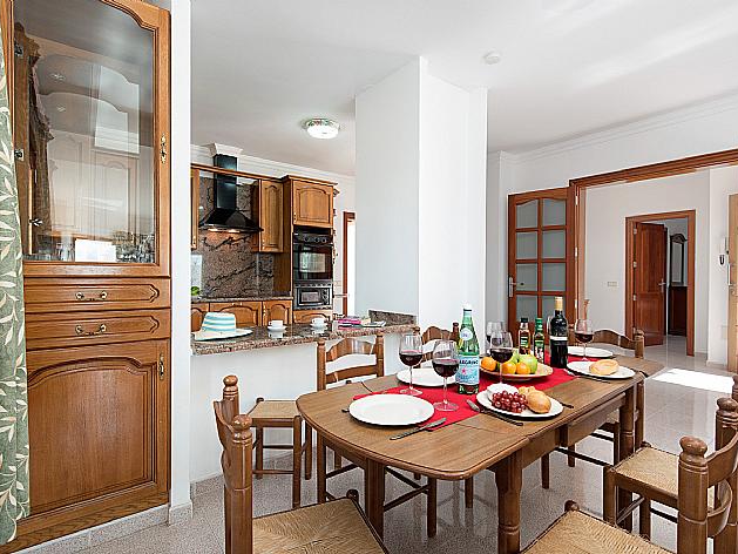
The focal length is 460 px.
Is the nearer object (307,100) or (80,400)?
(80,400)

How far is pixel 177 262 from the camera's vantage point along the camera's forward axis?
2168 mm

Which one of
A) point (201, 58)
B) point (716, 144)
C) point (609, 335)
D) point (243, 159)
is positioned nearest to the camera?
point (609, 335)

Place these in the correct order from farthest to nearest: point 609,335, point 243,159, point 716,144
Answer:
point 243,159, point 716,144, point 609,335

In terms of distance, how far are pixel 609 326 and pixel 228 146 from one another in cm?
641

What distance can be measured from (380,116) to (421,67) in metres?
0.50

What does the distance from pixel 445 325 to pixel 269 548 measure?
8.17 ft

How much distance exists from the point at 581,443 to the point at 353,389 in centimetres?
214

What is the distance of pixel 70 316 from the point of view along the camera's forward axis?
1.89 m

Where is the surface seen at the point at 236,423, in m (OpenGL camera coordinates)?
(-0.29, -0.32, -1.00)

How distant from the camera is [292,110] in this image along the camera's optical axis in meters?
4.25

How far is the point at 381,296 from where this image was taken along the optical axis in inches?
140

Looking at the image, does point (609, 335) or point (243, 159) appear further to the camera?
point (243, 159)

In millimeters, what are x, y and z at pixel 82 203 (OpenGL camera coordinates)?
(-1251, 321, -2021)

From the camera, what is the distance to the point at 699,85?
360 cm

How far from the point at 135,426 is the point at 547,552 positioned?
5.67 ft

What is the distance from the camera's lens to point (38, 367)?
71.2 inches

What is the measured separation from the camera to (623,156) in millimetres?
4666

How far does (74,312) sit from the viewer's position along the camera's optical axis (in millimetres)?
1898

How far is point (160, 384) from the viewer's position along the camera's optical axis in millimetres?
2111

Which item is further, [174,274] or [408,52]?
[408,52]

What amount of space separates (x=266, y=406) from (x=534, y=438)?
1527 mm

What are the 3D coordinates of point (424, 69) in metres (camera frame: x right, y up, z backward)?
(0.40, 1.48, -3.26)
